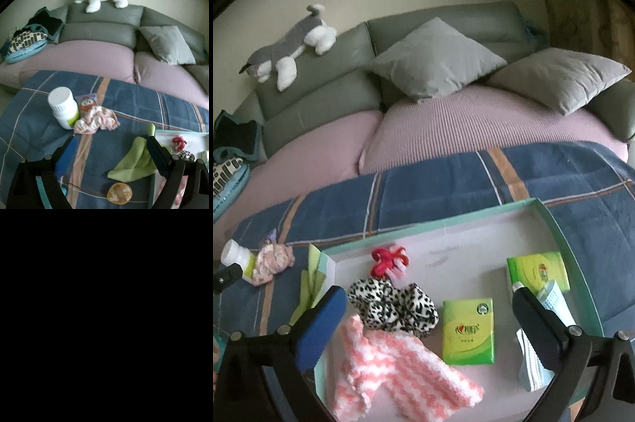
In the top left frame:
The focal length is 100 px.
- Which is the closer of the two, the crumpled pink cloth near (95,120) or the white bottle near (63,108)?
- The white bottle
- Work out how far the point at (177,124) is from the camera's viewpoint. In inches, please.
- 9.9 inches
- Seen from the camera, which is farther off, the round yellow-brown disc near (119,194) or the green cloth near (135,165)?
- The green cloth
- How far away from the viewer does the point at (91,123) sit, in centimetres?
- 20.6 centimetres
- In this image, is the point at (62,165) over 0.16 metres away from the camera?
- No
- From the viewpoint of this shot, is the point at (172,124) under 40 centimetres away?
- Yes
